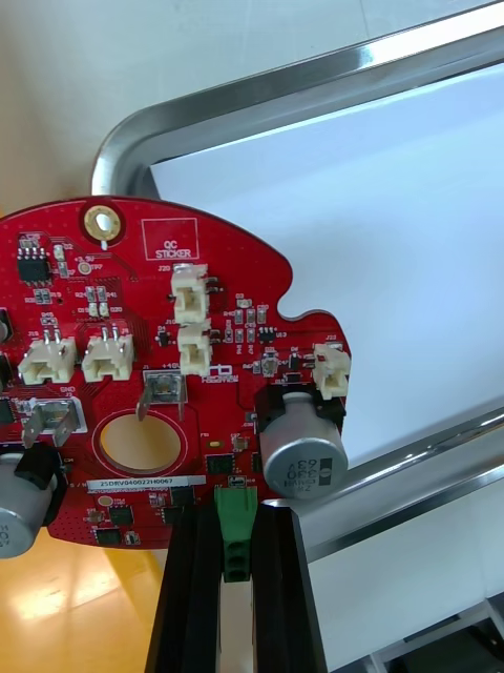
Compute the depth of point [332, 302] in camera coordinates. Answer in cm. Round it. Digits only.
24
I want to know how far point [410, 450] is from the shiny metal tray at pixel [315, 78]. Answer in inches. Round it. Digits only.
9
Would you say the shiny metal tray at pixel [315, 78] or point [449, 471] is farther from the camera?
point [449, 471]
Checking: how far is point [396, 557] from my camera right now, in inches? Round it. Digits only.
12
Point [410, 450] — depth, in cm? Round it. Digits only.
27
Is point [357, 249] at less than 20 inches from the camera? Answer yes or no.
Yes.
